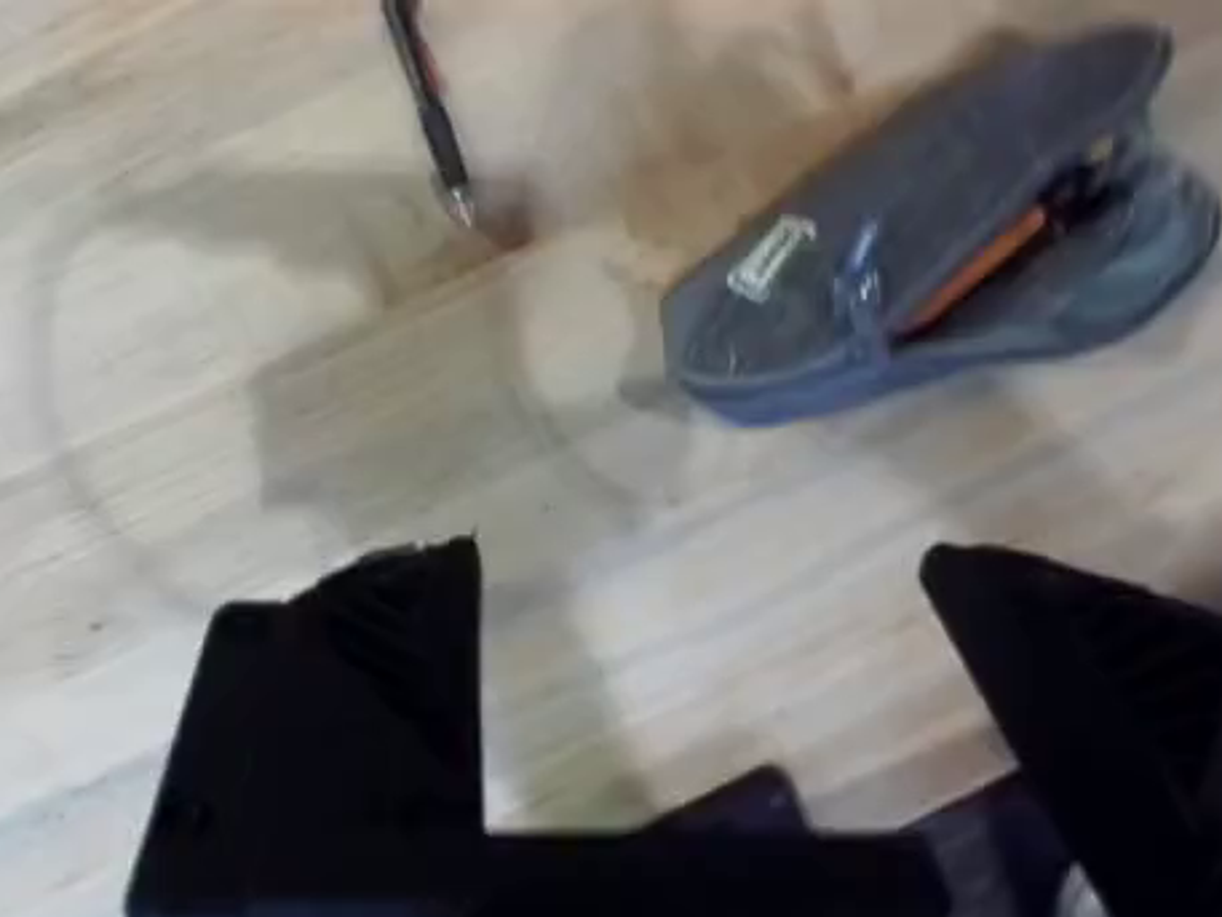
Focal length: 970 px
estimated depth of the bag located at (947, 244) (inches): 15.0
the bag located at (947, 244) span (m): 0.231
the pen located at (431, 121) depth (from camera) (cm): 41.1
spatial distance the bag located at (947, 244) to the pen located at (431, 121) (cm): 21.4
